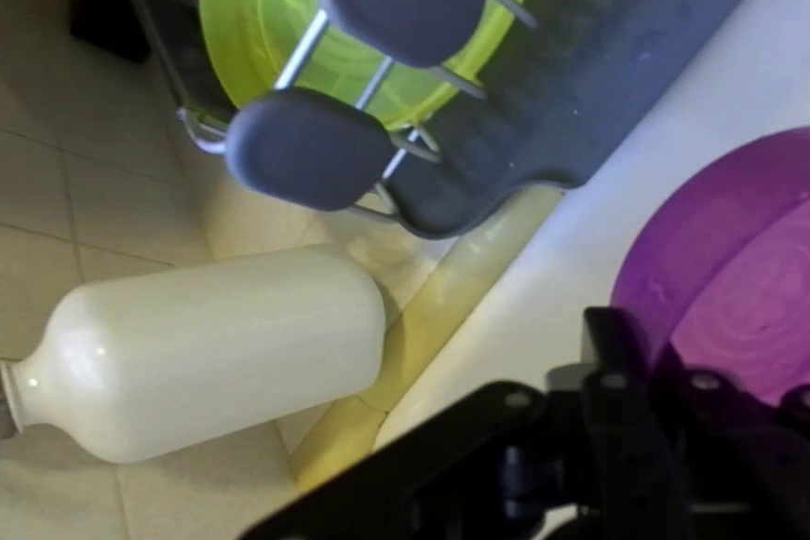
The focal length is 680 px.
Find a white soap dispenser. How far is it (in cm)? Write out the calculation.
Location: (218, 352)
Edge pixels: (122, 278), (152, 457)
Apparent size = √((152 - 122)² + (457 - 278)²) = 181 px
Actual size ≈ 7.8 cm
Depth = focal length × actual size / apparent size = 680 × 7.8 / 181 = 29.3 cm
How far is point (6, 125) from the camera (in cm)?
48.1
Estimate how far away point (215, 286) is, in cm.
30.4
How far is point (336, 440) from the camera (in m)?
0.382
